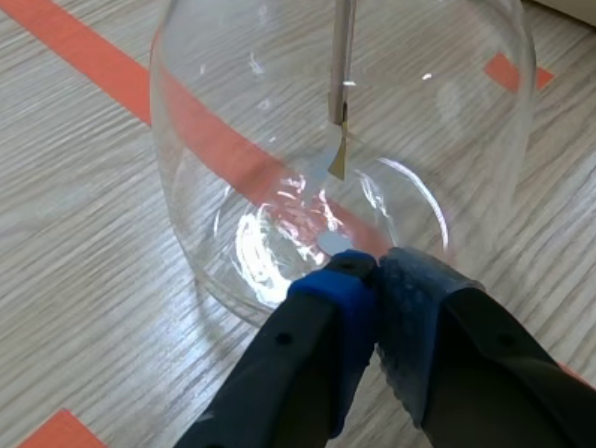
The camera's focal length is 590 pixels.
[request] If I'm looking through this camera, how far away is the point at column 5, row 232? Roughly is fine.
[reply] about 20 cm
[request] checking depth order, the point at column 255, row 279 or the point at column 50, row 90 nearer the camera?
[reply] the point at column 255, row 279
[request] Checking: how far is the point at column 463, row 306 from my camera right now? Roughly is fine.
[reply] about 9 cm
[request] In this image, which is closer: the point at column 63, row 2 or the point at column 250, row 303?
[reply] the point at column 250, row 303
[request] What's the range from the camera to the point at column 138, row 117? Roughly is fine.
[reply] about 23 cm
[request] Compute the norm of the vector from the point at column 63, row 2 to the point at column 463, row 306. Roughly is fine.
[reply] about 26 cm
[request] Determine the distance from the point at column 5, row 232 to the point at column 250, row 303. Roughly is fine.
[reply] about 9 cm
